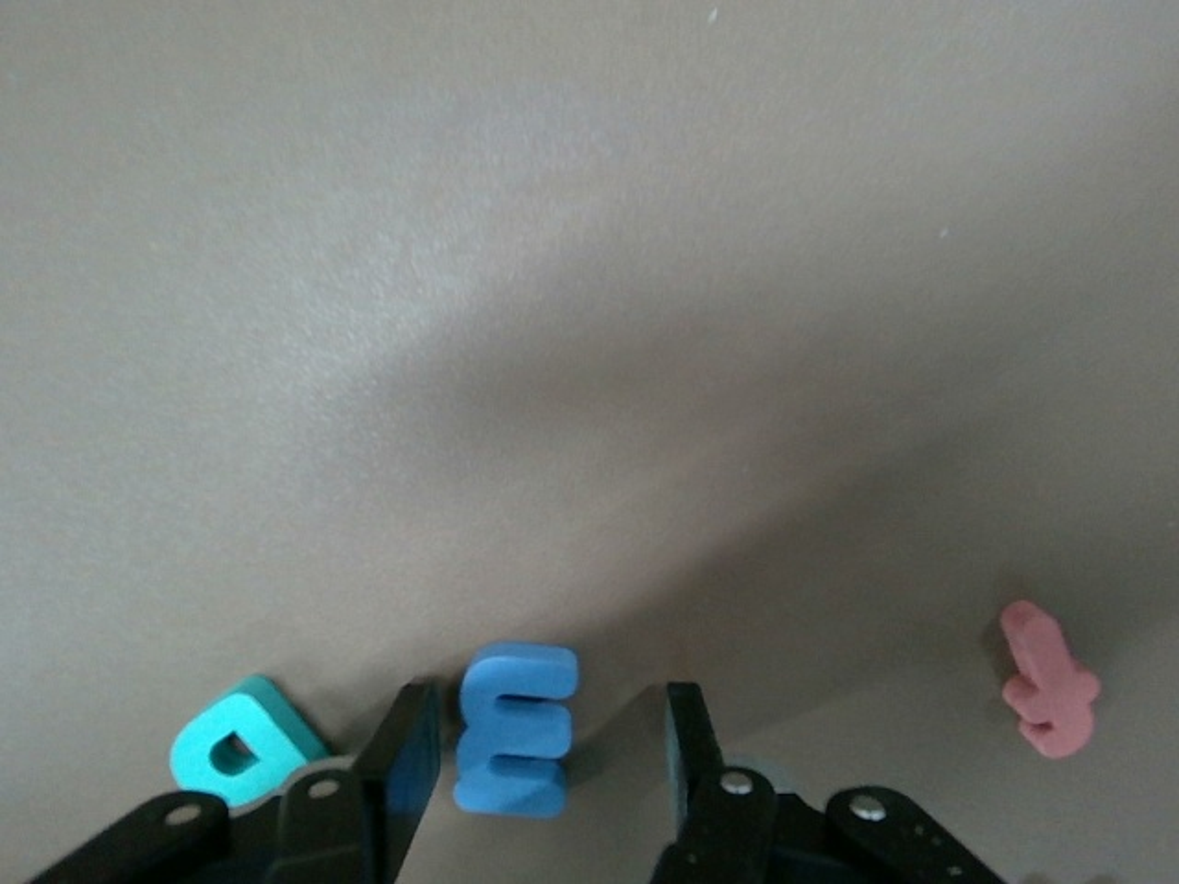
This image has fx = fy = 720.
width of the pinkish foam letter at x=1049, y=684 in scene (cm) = 1.7
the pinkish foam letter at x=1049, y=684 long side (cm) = 3.1
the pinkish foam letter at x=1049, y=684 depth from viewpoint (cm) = 15.1
